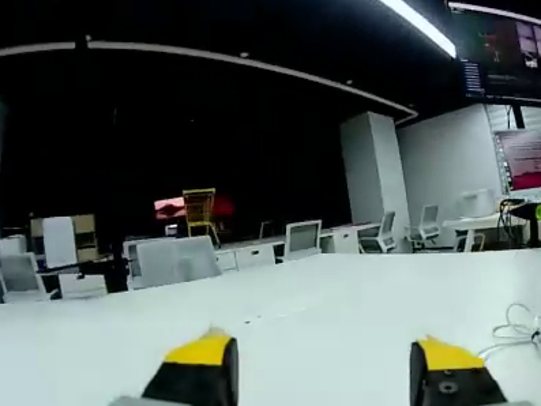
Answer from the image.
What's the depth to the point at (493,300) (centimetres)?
About 35.4cm
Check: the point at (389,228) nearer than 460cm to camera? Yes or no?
Yes
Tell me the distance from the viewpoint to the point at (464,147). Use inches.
About 147.7in
